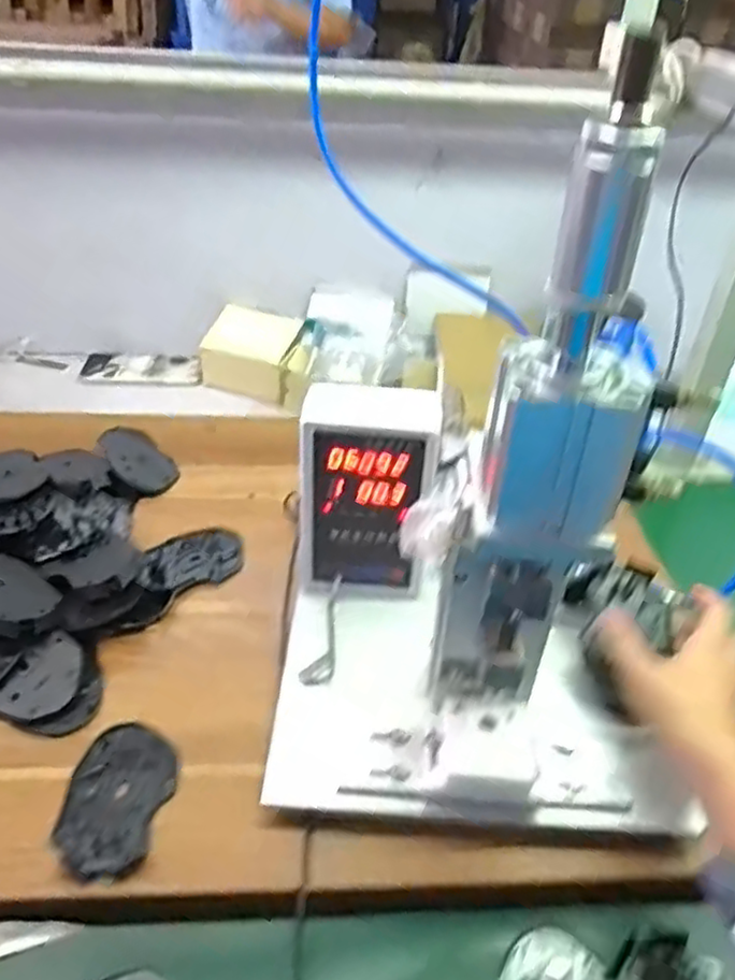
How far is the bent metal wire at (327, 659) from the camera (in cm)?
62.2
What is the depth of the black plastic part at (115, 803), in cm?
53.2
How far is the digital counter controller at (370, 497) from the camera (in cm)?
63.0
